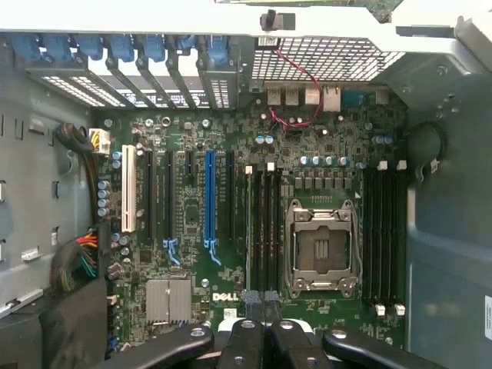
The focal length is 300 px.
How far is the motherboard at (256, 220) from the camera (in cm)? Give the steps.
Actual size ≈ 30.9 cm
Edge pixels: (111, 222), (403, 218)
Size in the image = √((403 − 111)² + (222 − 218)²) = 292 px
Depth = focal length × actual size ÷ size in the image = 300 × 30.9 ÷ 292 = 31.7 cm
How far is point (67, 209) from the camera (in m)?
0.272
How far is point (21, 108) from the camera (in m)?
0.213
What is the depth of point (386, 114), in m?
0.325
